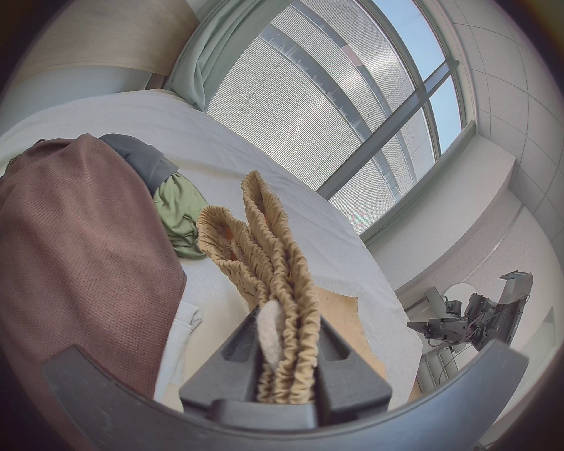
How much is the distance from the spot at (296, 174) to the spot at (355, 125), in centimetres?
71.3 centimetres

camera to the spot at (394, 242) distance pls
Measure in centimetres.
174.0 centimetres

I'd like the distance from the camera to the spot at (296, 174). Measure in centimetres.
135.7 centimetres

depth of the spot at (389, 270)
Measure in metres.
1.687 metres

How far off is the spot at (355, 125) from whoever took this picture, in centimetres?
114.1 centimetres

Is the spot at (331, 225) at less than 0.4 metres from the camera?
No

